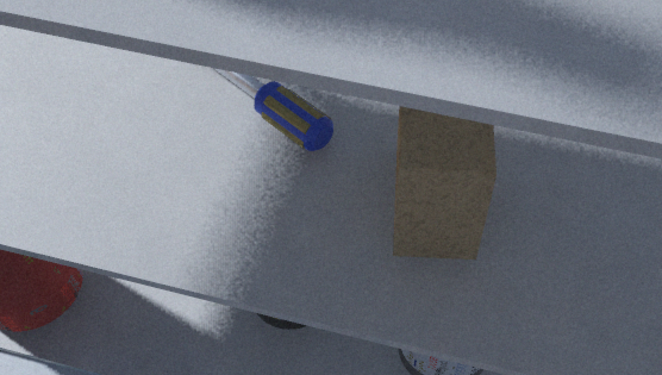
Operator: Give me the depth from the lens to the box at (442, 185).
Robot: Approximately 314 mm.
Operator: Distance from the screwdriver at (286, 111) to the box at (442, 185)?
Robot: Approximately 118 mm.
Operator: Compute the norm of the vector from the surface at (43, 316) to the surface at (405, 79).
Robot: Approximately 399 mm.
